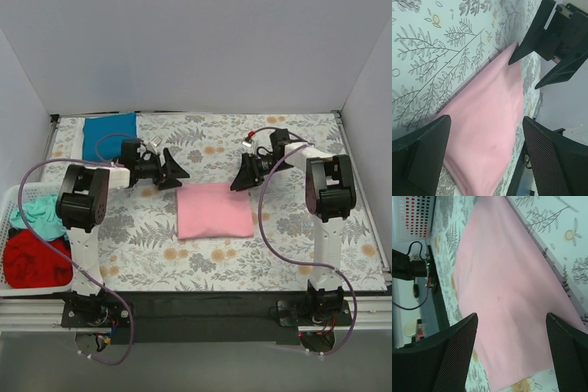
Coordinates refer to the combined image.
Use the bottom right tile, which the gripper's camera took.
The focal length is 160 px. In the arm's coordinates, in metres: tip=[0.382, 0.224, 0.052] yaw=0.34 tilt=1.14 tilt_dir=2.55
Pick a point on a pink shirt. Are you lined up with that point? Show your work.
Pink shirt: at (496, 257)
Going straight down, the gripper lands at: (531, 313)
Gap right in the image ~ -0.059 m
Gap up in the image ~ 0.065 m
Image right, in the arm's axes = (cos(yaw), sin(yaw)) = (cos(0.34), sin(0.34)) = (0.943, 0.333)
Image up, in the arm's axes = (-sin(yaw), cos(yaw)) = (-0.333, 0.943)
Move = gap right * image right + gap up * image up = -0.059 * (0.943, 0.333) + 0.065 * (-0.333, 0.943) = (-0.077, 0.042) m
Target = tip + move = (0.382, 0.224) + (-0.077, 0.042) = (0.305, 0.266) m
Length of the move = sqrt((-0.077)**2 + 0.042**2) = 0.088 m
Lined up (within 0.02 m)? 0.088 >= 0.02, so no
